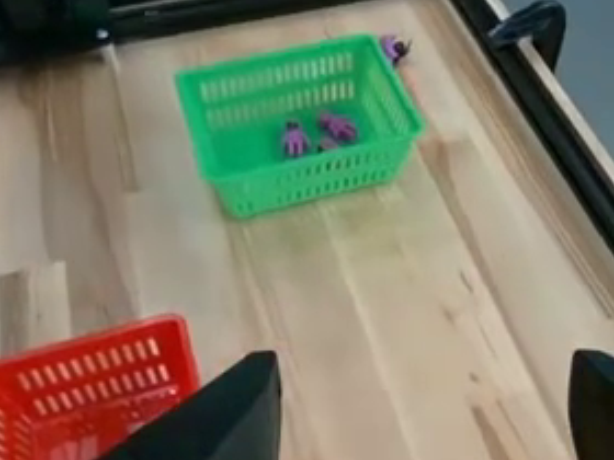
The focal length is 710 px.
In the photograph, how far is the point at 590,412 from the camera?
0.302 feet

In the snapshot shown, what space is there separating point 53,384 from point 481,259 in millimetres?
279

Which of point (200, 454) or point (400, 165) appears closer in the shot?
point (200, 454)

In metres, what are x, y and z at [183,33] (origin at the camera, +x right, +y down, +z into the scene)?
(-0.107, -0.172, 0.642)

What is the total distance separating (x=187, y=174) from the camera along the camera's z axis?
21.31 inches

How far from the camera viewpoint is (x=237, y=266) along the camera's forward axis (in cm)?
48.7

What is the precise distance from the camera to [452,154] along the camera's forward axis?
54.1 cm

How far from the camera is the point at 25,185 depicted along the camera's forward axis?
0.540 m

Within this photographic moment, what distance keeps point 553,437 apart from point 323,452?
0.135m

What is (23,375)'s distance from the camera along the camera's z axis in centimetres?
39.3

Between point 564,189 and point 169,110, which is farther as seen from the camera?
point 169,110

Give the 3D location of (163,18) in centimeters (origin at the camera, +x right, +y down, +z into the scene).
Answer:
(-12.3, -18.3, 63.5)

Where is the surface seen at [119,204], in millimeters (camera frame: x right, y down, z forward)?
(-133, -18, 524)

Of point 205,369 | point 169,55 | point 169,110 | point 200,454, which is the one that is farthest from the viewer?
point 169,55

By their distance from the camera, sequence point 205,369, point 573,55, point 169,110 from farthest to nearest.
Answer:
point 573,55
point 169,110
point 205,369

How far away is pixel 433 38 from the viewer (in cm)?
62.7

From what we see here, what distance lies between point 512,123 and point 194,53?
276 millimetres

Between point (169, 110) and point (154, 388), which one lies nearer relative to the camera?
point (154, 388)

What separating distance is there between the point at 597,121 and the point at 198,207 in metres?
1.502

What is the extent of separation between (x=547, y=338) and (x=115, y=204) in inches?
12.38

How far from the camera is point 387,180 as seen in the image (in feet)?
1.724

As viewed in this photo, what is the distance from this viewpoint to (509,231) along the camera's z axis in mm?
494

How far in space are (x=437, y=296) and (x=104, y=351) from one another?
209 millimetres
